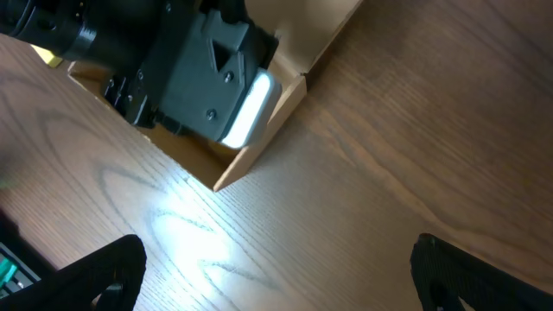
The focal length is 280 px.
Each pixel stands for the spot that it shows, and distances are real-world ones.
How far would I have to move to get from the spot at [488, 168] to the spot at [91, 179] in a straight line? about 50.4 cm
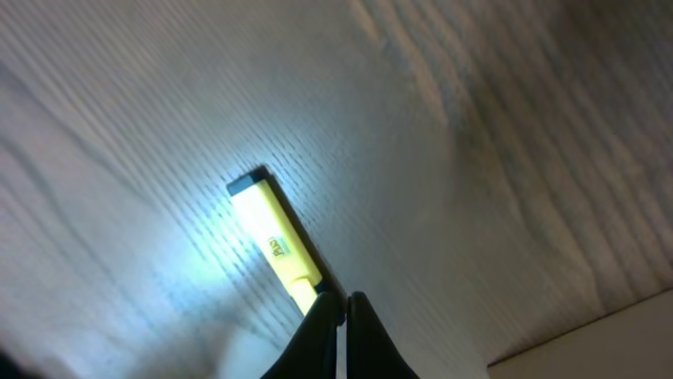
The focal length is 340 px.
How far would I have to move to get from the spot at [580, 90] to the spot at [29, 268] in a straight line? about 39.9 cm
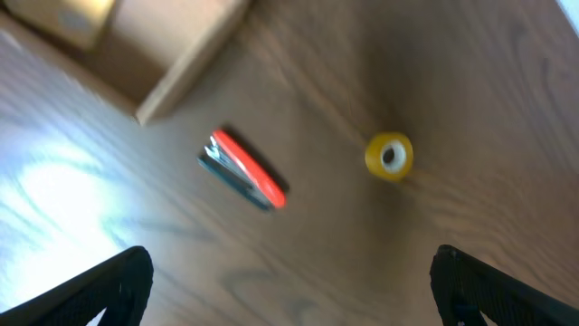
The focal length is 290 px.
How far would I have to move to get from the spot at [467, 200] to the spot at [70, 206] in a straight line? about 48.6 cm
